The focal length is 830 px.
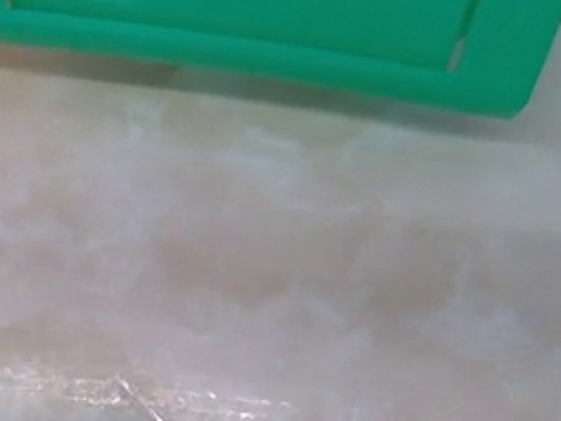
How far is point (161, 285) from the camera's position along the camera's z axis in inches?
7.64

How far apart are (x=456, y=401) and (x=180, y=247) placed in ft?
0.23

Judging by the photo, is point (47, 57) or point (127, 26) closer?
point (127, 26)

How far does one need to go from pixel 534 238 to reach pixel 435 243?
2.1cm

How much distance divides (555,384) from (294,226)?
6.7 cm

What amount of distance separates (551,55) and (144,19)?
0.09 m

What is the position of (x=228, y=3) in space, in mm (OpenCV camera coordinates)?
(-10, -40, 166)

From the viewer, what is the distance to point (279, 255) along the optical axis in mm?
194

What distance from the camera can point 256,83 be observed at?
0.666 feet

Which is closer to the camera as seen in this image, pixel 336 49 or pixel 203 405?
pixel 336 49

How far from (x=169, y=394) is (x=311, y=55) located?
8.1cm

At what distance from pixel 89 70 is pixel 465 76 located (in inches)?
3.58

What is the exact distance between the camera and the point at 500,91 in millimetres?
167

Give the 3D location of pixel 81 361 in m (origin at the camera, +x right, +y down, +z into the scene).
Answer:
(-0.047, 0.036, 0.191)

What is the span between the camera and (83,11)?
0.17 m

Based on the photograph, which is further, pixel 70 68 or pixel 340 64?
pixel 70 68

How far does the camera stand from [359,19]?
0.16m

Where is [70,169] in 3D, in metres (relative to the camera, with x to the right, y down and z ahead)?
(-0.051, -0.010, 0.201)

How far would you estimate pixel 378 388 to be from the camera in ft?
0.61

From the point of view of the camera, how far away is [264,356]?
190mm

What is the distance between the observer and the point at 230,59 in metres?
0.17
